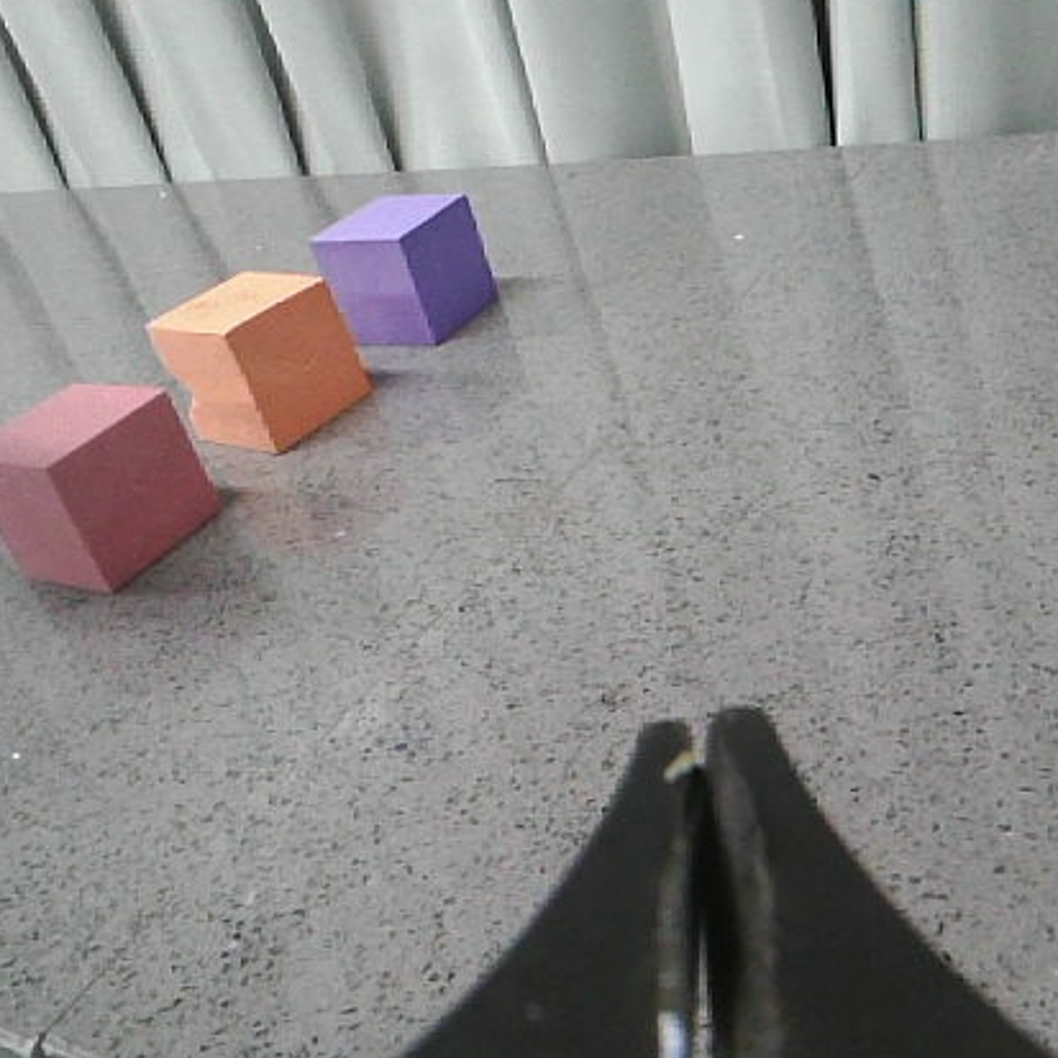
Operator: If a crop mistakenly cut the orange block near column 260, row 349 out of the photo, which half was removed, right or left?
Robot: left
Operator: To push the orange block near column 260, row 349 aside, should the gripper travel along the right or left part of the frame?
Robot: left
